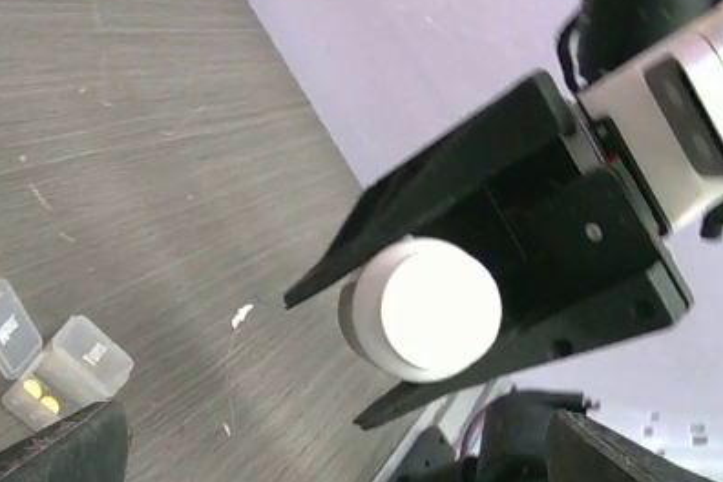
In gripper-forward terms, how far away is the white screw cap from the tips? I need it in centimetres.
6.8 centimeters
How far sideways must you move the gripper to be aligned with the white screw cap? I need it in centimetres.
2.6 centimeters right
